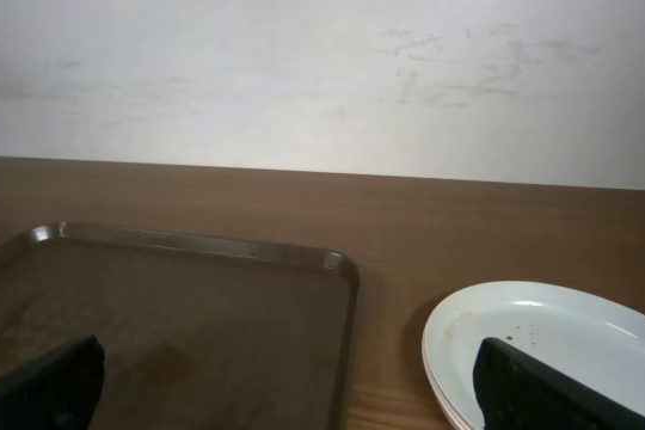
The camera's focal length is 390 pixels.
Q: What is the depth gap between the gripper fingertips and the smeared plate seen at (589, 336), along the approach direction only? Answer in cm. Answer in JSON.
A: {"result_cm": 16.8}
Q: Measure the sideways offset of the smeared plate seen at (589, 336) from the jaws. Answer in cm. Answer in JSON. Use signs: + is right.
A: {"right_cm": 24.0}
